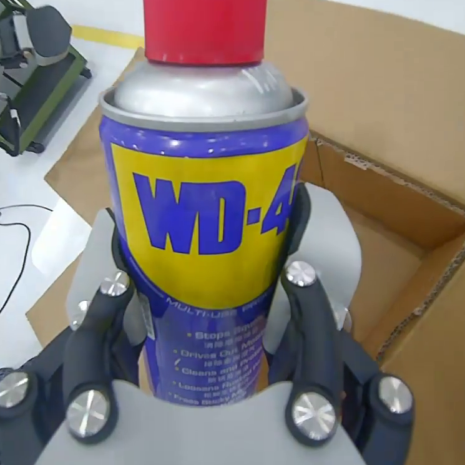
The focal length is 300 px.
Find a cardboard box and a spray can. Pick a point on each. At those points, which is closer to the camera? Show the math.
Cardboard box: pixel (430, 125), depth ≈ 23.2 cm
Spray can: pixel (203, 130), depth ≈ 7.1 cm
Comparison: 7.1 < 23.2
Closer: spray can
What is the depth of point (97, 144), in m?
0.387
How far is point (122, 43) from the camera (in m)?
1.761
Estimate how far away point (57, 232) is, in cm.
61.5
